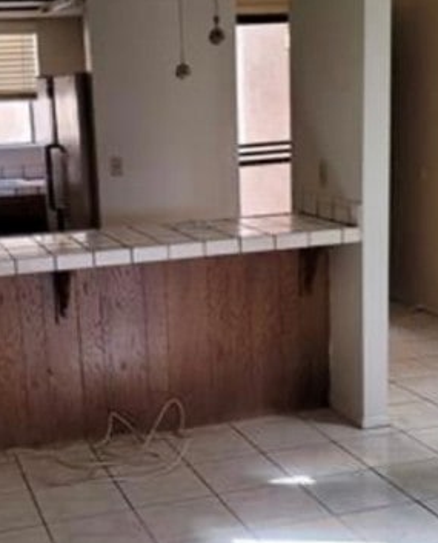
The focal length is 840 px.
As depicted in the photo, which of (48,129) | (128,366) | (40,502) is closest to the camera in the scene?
(40,502)

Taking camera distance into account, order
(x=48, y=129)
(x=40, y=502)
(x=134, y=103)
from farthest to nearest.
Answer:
(x=48, y=129), (x=134, y=103), (x=40, y=502)

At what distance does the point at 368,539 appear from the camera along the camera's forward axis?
292 centimetres

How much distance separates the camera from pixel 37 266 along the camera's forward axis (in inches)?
127

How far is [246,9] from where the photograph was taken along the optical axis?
630 cm

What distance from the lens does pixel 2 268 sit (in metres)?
3.19

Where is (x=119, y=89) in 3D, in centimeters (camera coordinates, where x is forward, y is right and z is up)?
(487, -59, 107)

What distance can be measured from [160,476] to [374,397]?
3.44ft

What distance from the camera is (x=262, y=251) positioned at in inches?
144

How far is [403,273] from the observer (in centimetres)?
598

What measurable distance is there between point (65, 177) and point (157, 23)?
1154 mm

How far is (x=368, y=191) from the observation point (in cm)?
361

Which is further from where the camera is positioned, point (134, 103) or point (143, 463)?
point (134, 103)

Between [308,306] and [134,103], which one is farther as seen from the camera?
[134,103]

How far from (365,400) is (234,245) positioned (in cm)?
95

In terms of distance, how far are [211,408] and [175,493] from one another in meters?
0.73

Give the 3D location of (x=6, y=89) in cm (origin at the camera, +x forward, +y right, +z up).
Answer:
(618, -160, 137)

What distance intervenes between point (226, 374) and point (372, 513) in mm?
1062

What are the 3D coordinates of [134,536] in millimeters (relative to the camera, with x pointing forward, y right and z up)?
(2943, -296, -911)

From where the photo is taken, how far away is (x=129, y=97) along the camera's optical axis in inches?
193

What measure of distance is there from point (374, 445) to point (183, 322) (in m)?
0.97

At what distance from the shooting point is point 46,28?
618cm
